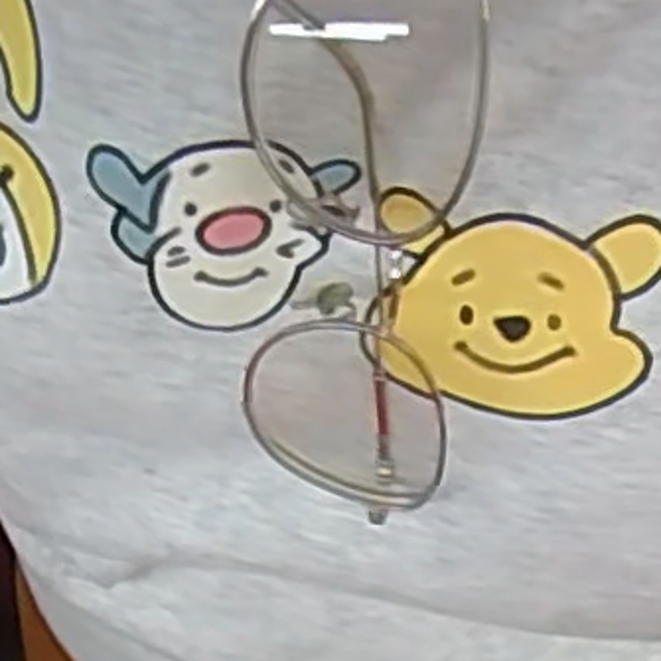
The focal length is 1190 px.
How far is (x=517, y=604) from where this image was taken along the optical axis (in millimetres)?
279

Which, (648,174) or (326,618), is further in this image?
(326,618)

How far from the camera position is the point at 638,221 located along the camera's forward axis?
0.723ft

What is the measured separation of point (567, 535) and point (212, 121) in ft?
0.383

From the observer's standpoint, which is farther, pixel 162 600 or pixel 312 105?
pixel 162 600

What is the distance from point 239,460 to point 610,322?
0.336 feet

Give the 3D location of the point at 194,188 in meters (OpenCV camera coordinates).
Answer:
(-0.027, -0.028, 0.241)

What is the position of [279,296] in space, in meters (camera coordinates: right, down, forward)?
(-0.011, -0.007, 0.262)

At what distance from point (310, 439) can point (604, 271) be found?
82 mm

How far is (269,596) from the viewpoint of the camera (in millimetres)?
339

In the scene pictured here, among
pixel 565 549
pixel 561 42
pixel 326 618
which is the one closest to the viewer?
pixel 561 42

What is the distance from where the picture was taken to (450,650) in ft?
1.072

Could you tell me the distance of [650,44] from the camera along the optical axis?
0.207 metres

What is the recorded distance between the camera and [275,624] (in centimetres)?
34.0

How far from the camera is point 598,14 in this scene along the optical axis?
8.04 inches

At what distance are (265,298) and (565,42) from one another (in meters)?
0.089

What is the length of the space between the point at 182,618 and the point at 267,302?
0.131 metres

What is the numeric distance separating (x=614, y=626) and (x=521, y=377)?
7.5 cm

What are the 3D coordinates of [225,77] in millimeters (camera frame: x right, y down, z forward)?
(-20, -48, 230)

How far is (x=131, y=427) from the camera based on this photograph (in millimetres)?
285

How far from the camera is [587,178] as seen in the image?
8.69 inches

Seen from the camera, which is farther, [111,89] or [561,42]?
[111,89]

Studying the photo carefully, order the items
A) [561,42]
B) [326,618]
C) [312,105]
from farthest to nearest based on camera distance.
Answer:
[326,618], [312,105], [561,42]
